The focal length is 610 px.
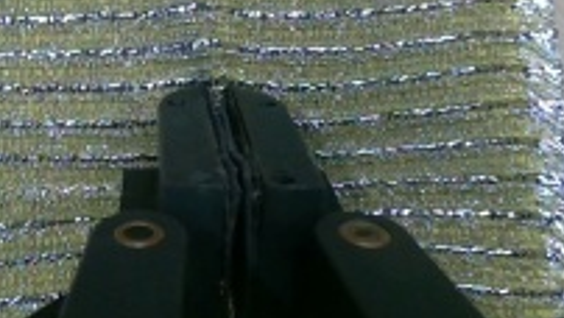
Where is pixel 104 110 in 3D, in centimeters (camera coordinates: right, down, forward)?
(-3.0, -0.8, 9.9)

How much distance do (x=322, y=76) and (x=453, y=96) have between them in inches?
0.85

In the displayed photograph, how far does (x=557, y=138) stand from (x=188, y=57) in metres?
0.08

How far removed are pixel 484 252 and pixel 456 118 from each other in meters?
0.02

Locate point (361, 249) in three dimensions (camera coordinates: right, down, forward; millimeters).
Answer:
(8, 10, 72)

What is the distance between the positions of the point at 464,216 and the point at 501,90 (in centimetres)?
2.7

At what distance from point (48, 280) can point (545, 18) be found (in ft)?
0.36

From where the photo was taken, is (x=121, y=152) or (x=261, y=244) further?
(x=121, y=152)

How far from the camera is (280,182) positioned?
3.08 inches

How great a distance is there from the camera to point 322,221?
76 millimetres

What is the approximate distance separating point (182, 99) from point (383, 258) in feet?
0.14

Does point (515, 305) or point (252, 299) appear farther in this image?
point (515, 305)

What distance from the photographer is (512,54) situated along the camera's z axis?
13.2cm

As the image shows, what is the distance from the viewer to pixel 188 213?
7.6 centimetres

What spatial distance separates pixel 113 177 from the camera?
0.317ft

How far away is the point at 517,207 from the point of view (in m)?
0.11

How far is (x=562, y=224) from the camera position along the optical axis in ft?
0.41

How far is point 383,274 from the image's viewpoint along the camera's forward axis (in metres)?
0.07

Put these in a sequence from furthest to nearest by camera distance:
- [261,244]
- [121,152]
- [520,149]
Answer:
[520,149]
[121,152]
[261,244]

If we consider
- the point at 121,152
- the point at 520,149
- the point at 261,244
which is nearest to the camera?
the point at 261,244

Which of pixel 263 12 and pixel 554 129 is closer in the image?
pixel 263 12

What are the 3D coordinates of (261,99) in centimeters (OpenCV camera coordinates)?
(-0.4, -0.9, 9.7)

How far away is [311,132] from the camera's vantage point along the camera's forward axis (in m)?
0.10
